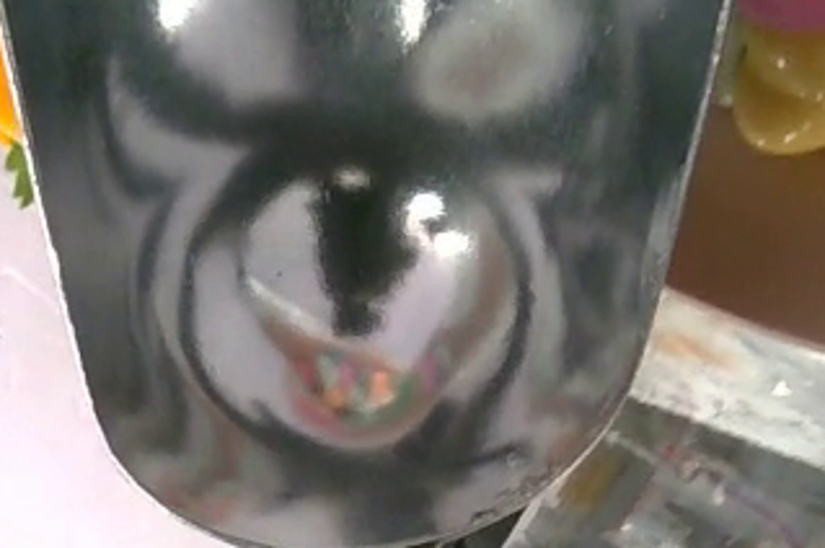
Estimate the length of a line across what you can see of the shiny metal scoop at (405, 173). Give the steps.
True size ≈ 5.7 cm
Edges: (34, 173), (686, 173)
Size in the image = 686 − 34 = 652 px
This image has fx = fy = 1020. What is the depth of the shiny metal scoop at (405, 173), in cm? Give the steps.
Distance = focal length × true size ÷ size in the image = 1020 × 5.7 ÷ 652 = 8.9 cm
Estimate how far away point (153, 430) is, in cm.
10.1
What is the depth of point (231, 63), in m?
0.081
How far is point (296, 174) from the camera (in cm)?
8.7
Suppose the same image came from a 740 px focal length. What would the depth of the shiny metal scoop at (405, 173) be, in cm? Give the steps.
Distance = focal length × true size ÷ size in the image = 740 × 5.7 ÷ 652 = 6.5 cm
